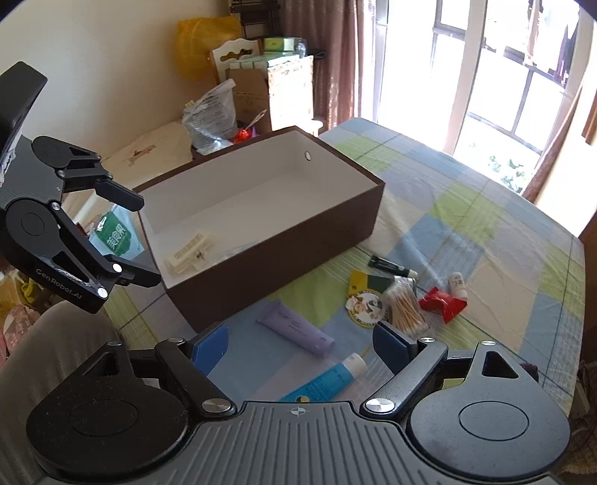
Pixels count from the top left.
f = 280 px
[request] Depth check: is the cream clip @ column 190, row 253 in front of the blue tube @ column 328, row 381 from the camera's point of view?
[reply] no
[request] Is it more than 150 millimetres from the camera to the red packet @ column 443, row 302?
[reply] yes
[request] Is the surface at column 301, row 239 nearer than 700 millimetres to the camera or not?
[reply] yes
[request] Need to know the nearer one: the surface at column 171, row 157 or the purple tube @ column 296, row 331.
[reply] the purple tube @ column 296, row 331
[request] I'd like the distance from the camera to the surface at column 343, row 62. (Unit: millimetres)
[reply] 1368 millimetres
